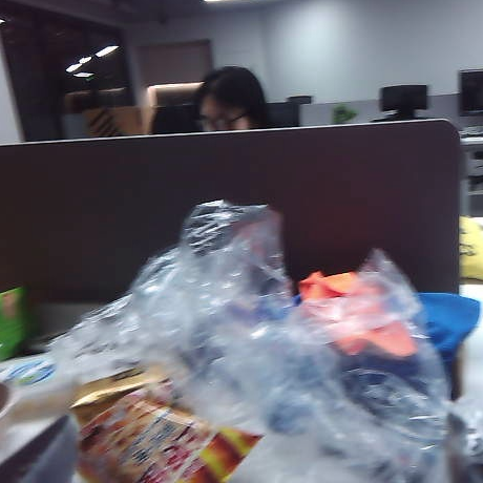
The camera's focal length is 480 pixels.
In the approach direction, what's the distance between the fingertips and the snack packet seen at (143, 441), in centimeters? 22.6 centimeters
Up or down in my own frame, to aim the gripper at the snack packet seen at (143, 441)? down
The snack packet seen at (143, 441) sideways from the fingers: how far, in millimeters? left: 155 millimeters
